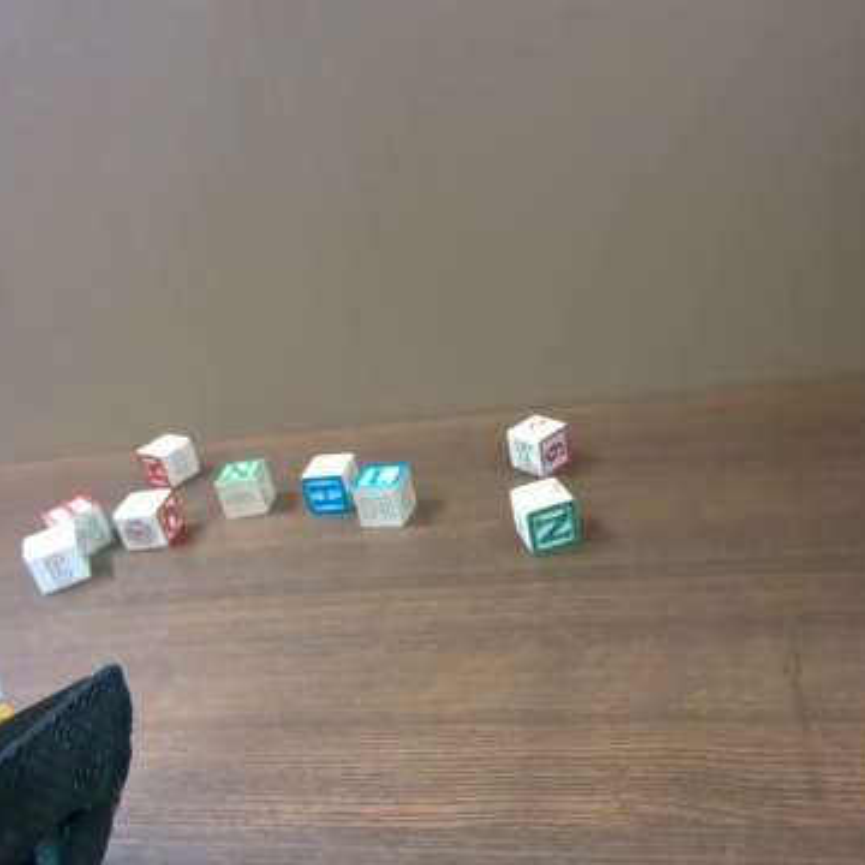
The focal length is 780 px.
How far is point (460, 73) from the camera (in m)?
0.542
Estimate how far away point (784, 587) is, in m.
0.395
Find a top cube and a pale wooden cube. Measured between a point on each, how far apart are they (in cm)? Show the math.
Top cube: pixel (539, 436), depth ≈ 52.5 cm
Pale wooden cube: pixel (147, 515), depth ≈ 51.5 cm
Offset in the image plane ≈ 26.5 cm
Depth offset = 52.5 − 51.5 = 1.0 cm
Distance = √(offset in the image plane² + depth offset²) = √(26.5² + 1.0²) = 26.5 cm
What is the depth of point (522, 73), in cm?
53.9
